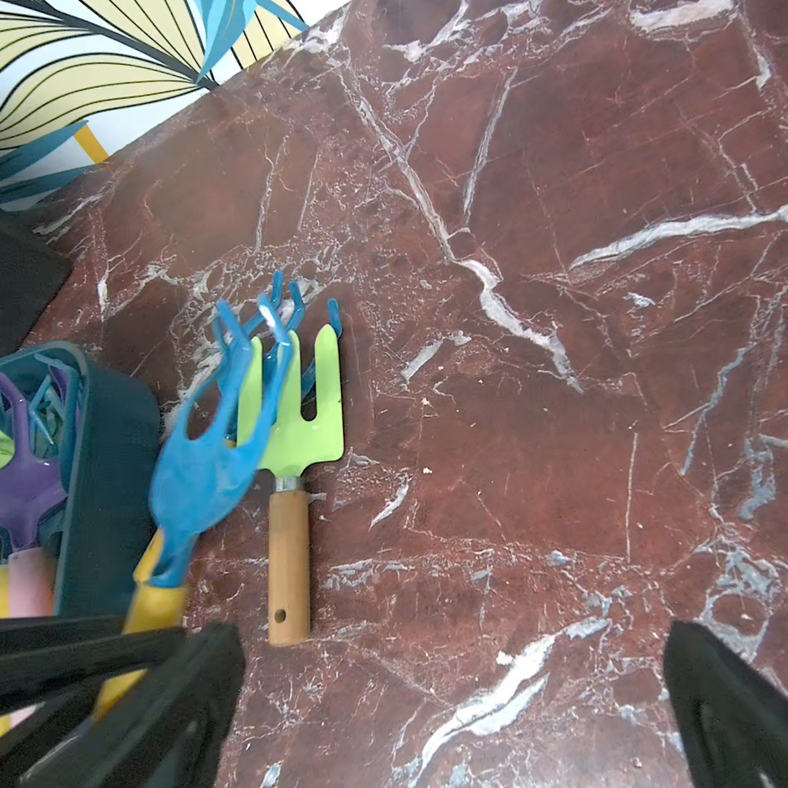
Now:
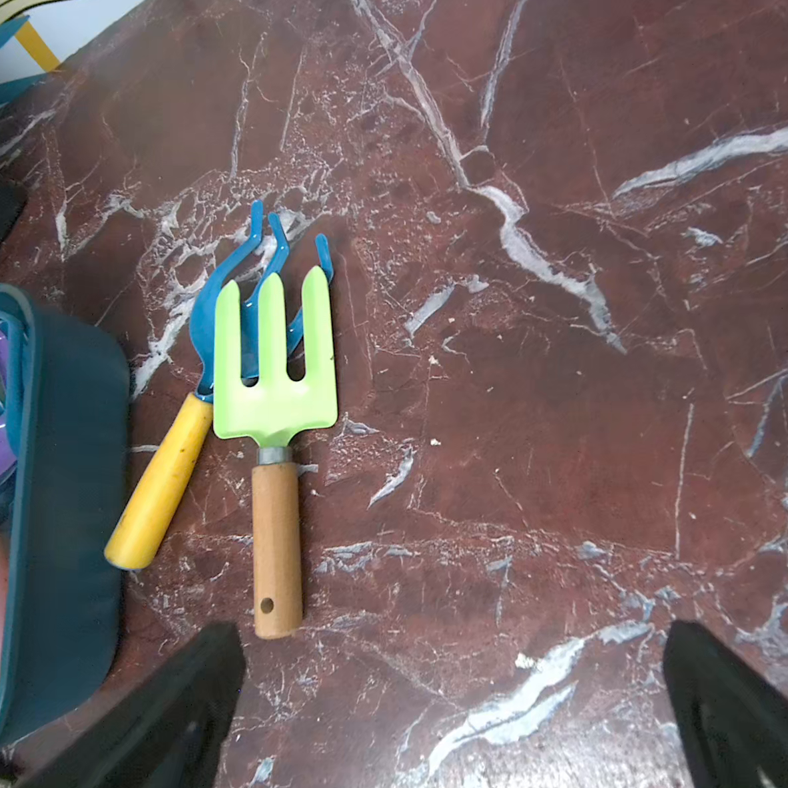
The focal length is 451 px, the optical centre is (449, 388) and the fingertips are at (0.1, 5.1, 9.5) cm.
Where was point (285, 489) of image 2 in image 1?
[297, 513]
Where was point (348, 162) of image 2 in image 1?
[355, 240]
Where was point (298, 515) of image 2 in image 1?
[308, 538]
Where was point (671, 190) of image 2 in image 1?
[615, 264]
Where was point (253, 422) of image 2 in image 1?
[270, 456]
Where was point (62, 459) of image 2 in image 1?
[104, 489]
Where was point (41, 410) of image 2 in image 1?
[89, 447]
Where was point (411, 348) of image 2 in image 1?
[407, 391]
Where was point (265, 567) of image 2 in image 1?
[279, 580]
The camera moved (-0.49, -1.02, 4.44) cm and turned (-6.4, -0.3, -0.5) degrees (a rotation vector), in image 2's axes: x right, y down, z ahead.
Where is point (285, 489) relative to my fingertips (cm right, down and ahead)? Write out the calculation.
In image 1: (297, 513)
Lens distortion: small, but non-square pixels can throw off triangulation
Depth by eye: about 23.7 cm
Right of the camera: about -8.7 cm
Down from the camera: about 4.9 cm
Offset = (right, down, depth) - fingertips = (-8.7, 4.9, 23.7) - (0.1, 5.1, 9.5) = (-8.8, -0.2, 14.2) cm
Between the fingers? no
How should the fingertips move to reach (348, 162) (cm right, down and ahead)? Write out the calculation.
In image 1: (355, 240)
Lens distortion: small, but non-square pixels can throw off triangulation
Depth by eye: about 27.9 cm
Right of the camera: about -6.3 cm
Down from the camera: about -13.0 cm
Offset = (right, down, depth) - fingertips = (-6.3, -13.0, 27.9) - (0.1, 5.1, 9.5) = (-6.4, -18.1, 18.4) cm
Between the fingers? no
